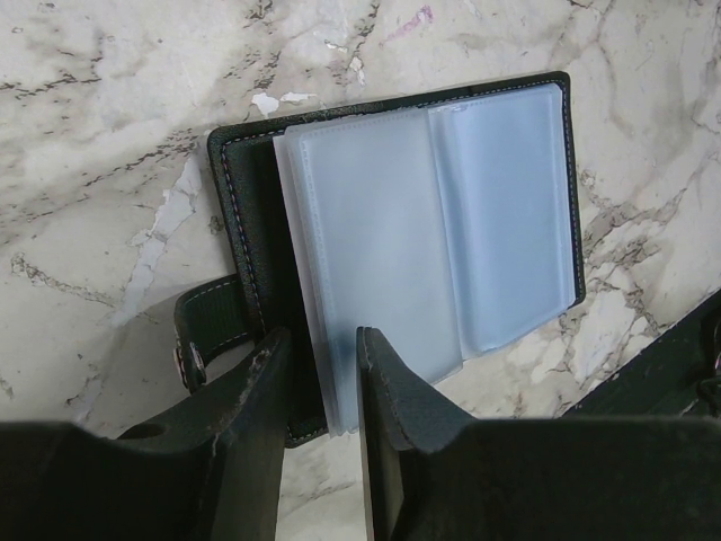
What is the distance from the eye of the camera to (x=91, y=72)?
0.387ft

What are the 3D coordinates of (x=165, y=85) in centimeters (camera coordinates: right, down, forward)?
(-5.2, -4.9, 12.7)

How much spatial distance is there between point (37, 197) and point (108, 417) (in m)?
0.060

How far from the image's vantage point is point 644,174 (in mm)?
263

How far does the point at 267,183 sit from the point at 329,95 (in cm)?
3.7

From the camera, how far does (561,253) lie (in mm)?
211

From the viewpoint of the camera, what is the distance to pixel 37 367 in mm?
120

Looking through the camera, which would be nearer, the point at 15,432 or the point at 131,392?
the point at 15,432

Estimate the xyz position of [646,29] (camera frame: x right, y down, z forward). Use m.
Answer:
(0.142, -0.120, 0.245)

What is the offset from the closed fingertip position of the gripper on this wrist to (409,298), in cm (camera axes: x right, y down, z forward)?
(2.6, -1.1, 1.3)

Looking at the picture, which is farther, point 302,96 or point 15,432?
point 302,96

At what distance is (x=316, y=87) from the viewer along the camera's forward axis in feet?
0.497

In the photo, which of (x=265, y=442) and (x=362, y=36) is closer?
(x=265, y=442)

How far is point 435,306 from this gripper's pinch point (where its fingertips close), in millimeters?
44

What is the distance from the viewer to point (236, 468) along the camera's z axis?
0.225ft

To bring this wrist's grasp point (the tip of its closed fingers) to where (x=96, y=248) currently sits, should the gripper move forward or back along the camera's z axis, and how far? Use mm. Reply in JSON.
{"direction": "back", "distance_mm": 25}

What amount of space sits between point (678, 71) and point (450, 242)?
19.5 centimetres

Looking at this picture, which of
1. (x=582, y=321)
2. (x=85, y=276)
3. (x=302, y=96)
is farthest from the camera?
(x=582, y=321)

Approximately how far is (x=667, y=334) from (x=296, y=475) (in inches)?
9.93

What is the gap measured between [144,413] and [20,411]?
0.098 ft

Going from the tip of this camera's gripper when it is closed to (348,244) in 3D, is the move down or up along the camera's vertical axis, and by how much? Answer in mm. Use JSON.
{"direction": "up", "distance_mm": 28}

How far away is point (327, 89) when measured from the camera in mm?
153

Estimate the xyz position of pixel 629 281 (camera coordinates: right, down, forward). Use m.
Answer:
(0.147, 0.006, 0.268)

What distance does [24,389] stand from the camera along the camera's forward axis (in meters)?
0.118

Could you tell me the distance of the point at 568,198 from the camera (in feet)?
0.693

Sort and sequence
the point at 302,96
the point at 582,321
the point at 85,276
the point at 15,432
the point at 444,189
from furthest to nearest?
the point at 582,321
the point at 444,189
the point at 302,96
the point at 85,276
the point at 15,432

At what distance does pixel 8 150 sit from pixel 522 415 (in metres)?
0.222
